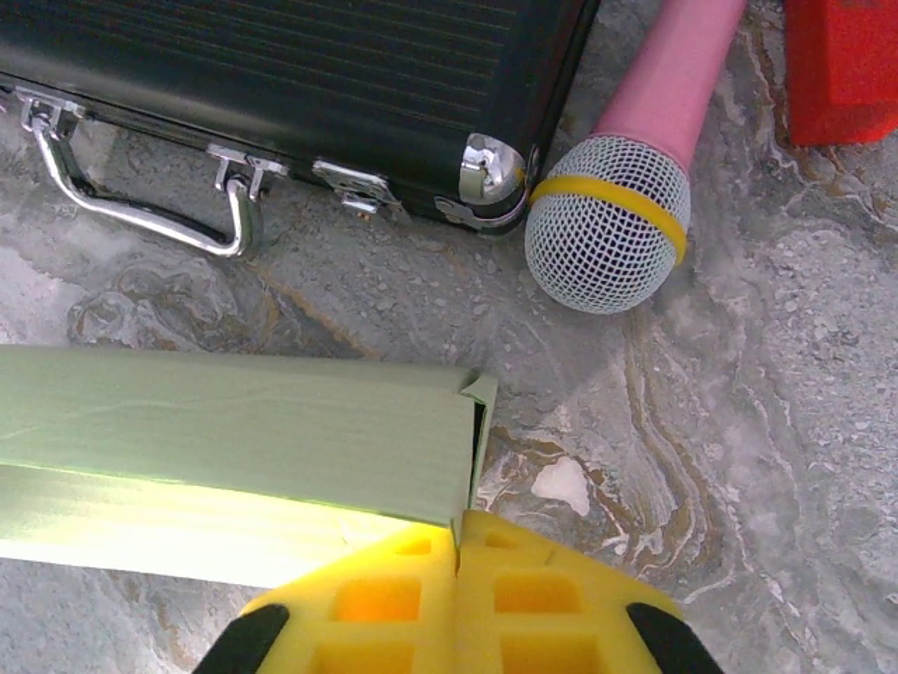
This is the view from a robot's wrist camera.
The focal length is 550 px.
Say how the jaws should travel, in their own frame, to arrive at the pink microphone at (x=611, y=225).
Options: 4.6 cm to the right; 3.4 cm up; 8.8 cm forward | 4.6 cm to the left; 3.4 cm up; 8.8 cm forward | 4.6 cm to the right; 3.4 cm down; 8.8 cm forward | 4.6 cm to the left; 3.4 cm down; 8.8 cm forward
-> 4.6 cm to the right; 3.4 cm up; 8.8 cm forward
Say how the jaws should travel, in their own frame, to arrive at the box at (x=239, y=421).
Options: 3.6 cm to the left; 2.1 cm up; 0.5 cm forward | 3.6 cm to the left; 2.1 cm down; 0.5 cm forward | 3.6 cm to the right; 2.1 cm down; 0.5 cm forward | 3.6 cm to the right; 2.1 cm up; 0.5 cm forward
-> 3.6 cm to the left; 2.1 cm up; 0.5 cm forward
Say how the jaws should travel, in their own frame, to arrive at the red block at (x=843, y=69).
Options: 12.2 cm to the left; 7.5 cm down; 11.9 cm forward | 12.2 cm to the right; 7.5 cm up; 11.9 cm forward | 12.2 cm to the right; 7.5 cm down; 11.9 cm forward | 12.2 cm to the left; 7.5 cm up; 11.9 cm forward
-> 12.2 cm to the right; 7.5 cm up; 11.9 cm forward
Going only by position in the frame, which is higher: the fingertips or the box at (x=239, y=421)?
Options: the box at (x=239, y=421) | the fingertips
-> the box at (x=239, y=421)
